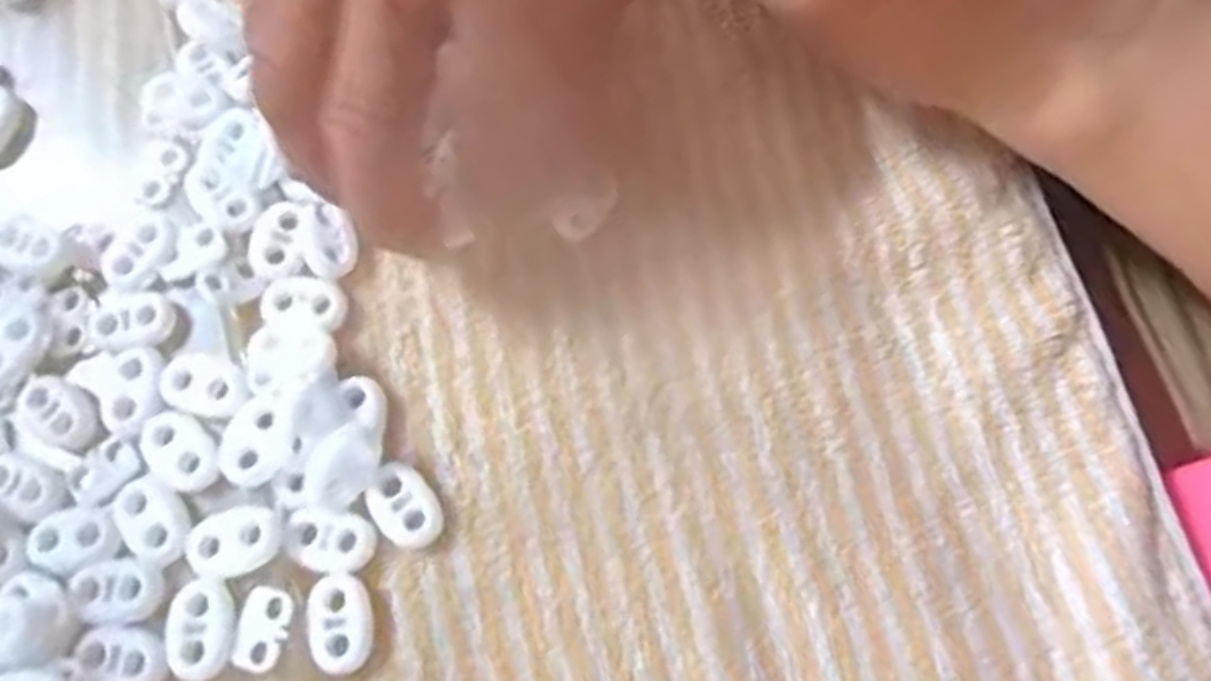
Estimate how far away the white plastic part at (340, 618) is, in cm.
26.1
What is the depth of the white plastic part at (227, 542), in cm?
26.1
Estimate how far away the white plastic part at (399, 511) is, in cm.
27.1
